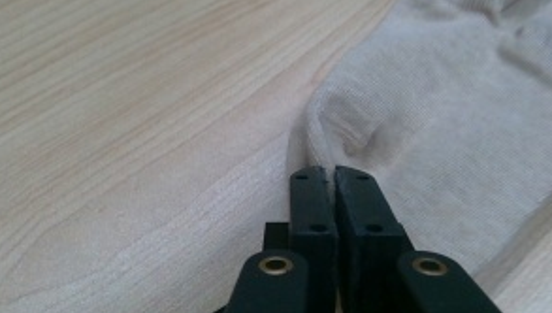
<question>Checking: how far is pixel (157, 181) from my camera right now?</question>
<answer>About 14.3 cm</answer>
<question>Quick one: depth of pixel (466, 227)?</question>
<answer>About 11.3 cm</answer>
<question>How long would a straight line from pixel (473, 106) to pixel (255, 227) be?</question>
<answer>About 8.7 cm</answer>
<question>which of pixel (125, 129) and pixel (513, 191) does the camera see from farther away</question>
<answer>Pixel (125, 129)</answer>
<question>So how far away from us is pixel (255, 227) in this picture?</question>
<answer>About 13.4 cm</answer>
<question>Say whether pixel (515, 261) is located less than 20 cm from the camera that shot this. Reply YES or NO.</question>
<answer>YES</answer>
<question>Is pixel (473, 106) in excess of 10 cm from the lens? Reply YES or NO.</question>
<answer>YES</answer>
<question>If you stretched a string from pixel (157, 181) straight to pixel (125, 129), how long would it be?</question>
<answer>About 2.6 cm</answer>
